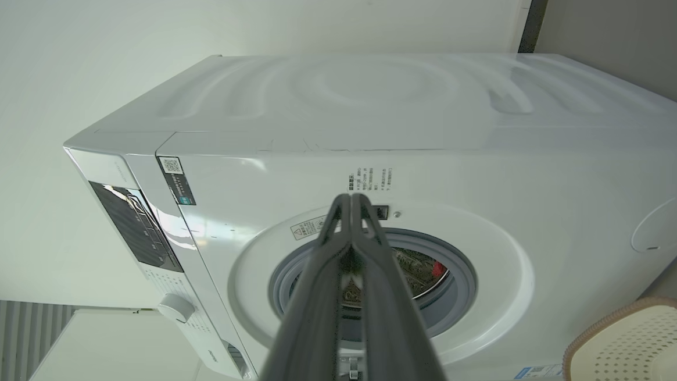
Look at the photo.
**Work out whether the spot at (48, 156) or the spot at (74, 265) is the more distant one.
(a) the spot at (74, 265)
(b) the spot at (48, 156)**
a

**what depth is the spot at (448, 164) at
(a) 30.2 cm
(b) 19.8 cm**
a

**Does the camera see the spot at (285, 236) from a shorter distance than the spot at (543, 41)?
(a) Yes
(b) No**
a

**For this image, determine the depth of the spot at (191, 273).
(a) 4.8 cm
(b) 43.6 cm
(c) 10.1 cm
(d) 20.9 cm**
b

